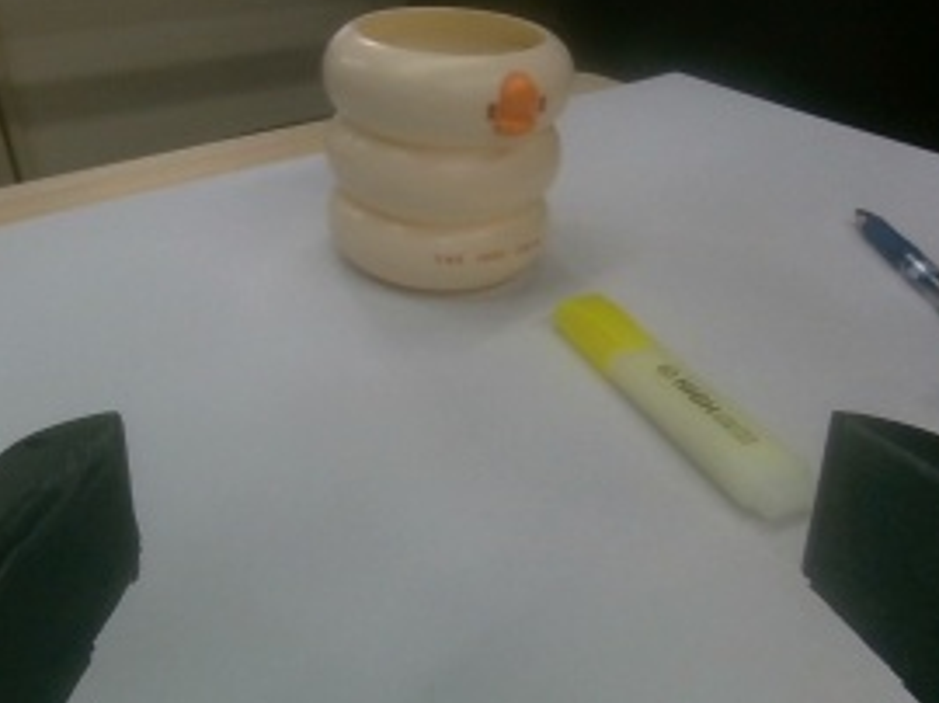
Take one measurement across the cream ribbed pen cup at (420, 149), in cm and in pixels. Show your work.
Actual span ≈ 9.5 cm
Edges: (328, 149), (558, 149)
Span in pixels = 558 - 328 = 230 px
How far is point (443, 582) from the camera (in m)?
0.214
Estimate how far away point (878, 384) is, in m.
0.293
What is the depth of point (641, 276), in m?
0.353
